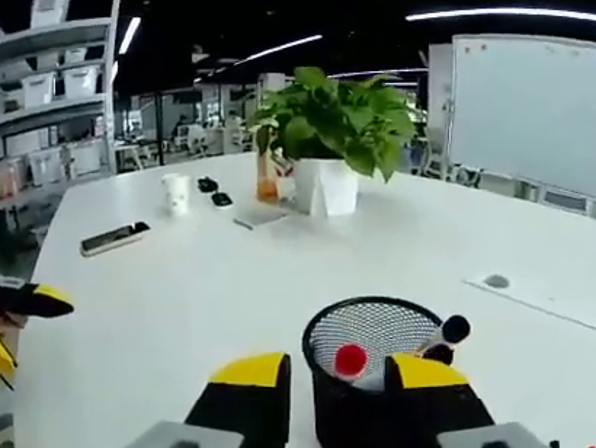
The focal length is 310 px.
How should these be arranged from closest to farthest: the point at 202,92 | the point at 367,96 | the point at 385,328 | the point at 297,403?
the point at 385,328
the point at 297,403
the point at 367,96
the point at 202,92

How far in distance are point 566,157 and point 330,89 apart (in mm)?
941

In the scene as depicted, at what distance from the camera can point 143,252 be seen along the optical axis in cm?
52.8

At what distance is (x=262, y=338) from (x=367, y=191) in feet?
2.151

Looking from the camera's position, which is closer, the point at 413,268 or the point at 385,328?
the point at 385,328

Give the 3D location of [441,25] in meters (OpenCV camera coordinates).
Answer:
(2.080, -3.000, 3.508)

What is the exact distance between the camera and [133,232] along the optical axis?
59.4 cm

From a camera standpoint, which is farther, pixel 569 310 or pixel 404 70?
pixel 404 70

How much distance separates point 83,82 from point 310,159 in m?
2.131

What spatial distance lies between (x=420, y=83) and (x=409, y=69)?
1.071 ft

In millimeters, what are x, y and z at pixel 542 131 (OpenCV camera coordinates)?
(911, -350, 837)

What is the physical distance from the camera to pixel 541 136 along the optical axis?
846 mm

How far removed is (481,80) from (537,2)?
2814mm

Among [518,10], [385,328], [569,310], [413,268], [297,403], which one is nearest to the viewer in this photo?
[385,328]

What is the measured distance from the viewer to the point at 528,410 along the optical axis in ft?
0.559

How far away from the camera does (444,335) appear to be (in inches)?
5.09

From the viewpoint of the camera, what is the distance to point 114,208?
2.715ft

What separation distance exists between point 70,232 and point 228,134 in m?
5.078

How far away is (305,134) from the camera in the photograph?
0.547m

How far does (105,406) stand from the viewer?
20.4cm

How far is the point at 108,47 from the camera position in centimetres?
157.1

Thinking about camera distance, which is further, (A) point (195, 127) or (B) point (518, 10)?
(A) point (195, 127)

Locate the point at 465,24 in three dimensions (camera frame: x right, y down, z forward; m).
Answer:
(2.390, -2.956, 3.269)
